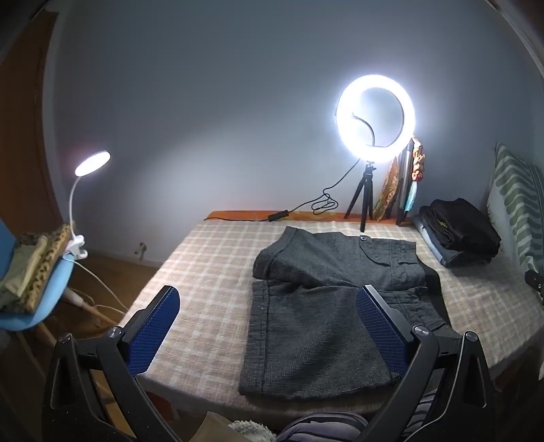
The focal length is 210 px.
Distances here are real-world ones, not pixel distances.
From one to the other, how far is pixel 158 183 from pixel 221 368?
28.64 inches

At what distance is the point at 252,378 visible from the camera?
0.734 ft

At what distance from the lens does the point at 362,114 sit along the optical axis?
0.489m

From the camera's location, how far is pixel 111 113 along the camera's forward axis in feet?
2.019

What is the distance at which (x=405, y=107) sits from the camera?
0.423 meters

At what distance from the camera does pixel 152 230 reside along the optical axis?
2.851 feet

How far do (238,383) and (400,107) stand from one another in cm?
73.6

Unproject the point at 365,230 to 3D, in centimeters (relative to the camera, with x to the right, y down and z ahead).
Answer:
(29.3, 1.3, 57.9)

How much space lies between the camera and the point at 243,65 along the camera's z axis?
0.500m

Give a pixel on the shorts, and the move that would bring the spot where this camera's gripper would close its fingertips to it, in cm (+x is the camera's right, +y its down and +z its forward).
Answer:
(326, 299), offset (10.1, 9.2, 20.6)

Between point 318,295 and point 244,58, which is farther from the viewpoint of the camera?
point 244,58

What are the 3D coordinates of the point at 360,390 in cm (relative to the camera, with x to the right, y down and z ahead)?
(12.1, 21.5, 19.0)

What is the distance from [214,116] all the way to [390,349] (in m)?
0.705

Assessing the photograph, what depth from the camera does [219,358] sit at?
267mm

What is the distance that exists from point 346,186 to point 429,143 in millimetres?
347

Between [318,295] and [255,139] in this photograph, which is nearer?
[318,295]

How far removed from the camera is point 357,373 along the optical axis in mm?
213

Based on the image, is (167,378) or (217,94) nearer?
(167,378)
